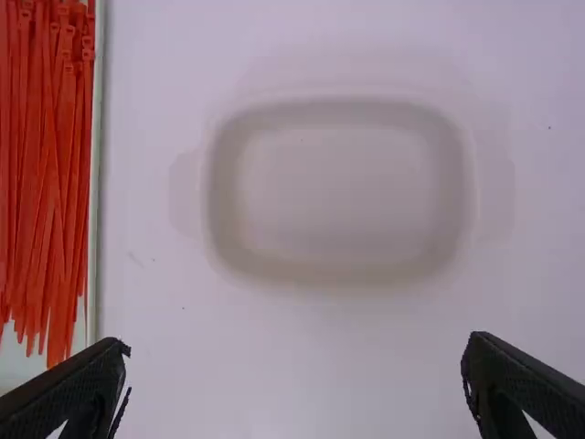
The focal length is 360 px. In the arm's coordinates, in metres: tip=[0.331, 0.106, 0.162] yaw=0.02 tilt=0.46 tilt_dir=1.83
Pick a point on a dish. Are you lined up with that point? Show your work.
Dish: at (212, 183)
Where the gripper would land: (325, 265)
Gap right in the image ≈ -0.082 m
Gap up in the image ≈ 0.065 m
Image right, in the arm's axes = (cos(yaw), sin(yaw)) = (cos(0.02), sin(0.02)) = (1.000, 0.020)
Image up, in the arm's axes = (-sin(yaw), cos(yaw)) = (-0.020, 1.000)
Move = gap right × image right + gap up × image up = -0.082 × (1.000, 0.020) + 0.065 × (-0.020, 1.000) = (-0.083, 0.063) m
Target = tip + move = (0.331, 0.106) + (-0.083, 0.063) = (0.248, 0.169) m
Length of the move = √((-0.083)² + 0.063²) = 0.104 m
Lined up (within 0.02 m)? 0.104 ≥ 0.02, so no
